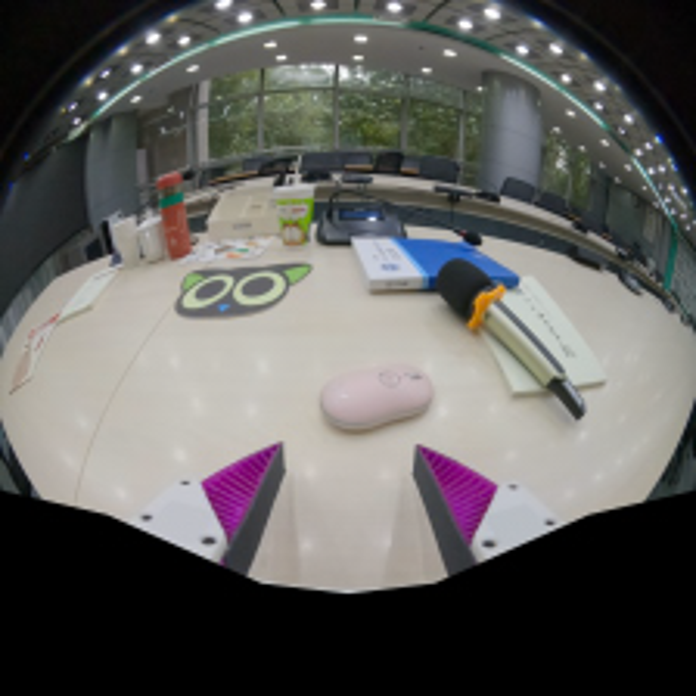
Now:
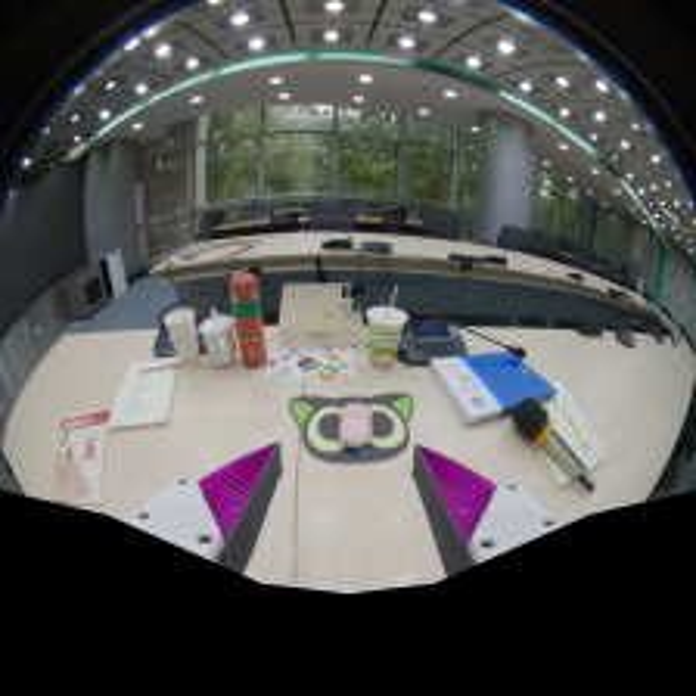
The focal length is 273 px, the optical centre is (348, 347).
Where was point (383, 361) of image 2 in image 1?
[292, 236]
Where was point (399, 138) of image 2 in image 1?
[403, 95]
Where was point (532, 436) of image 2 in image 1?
[468, 310]
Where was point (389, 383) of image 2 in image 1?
[295, 257]
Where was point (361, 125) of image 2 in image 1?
[363, 83]
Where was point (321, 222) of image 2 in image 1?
[311, 165]
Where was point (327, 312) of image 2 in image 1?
[256, 204]
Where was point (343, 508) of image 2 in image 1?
[173, 357]
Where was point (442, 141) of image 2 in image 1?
[449, 100]
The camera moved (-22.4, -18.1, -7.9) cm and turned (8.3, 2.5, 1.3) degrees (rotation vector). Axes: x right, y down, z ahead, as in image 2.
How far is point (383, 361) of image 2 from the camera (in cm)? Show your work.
Same point in image 1: (292, 236)
Lens distortion: too large to triangulate
Estimated depth ~ 62.5 cm
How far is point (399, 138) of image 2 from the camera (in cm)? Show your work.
Same point in image 1: (403, 95)
Lens distortion: too large to triangulate
Estimated depth ~ 391.4 cm
